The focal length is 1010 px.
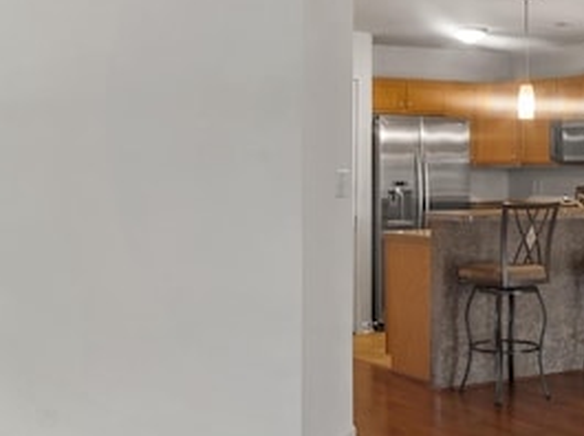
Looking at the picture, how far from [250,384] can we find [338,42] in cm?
163

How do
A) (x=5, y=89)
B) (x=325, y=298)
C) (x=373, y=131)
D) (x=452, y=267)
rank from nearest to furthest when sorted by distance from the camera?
1. (x=5, y=89)
2. (x=325, y=298)
3. (x=452, y=267)
4. (x=373, y=131)

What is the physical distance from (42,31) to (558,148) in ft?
18.7

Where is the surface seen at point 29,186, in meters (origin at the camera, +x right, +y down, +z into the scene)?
(-0.95, -0.12, 3.86)

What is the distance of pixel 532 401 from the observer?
5.74 metres

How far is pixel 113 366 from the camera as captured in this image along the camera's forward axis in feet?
13.1

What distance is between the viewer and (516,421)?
208 inches

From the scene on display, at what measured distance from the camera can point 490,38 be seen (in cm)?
829

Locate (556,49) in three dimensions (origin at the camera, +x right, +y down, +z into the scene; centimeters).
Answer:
(240, -154, 897)

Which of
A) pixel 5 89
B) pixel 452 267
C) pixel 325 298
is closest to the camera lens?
pixel 5 89

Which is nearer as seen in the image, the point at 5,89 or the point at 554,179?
the point at 5,89

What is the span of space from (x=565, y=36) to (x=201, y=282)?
5078mm

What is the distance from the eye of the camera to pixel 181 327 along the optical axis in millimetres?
4101

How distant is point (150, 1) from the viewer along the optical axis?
4.03 metres

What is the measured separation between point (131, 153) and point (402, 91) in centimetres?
500

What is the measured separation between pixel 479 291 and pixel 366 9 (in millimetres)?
2096

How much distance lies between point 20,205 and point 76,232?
0.72 ft

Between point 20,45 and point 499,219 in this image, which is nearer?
point 20,45

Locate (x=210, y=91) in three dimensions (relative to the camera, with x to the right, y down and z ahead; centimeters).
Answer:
(-32, -51, 414)

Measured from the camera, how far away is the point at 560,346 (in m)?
6.57

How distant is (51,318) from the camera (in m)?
3.90

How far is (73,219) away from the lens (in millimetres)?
3935

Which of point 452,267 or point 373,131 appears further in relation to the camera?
point 373,131
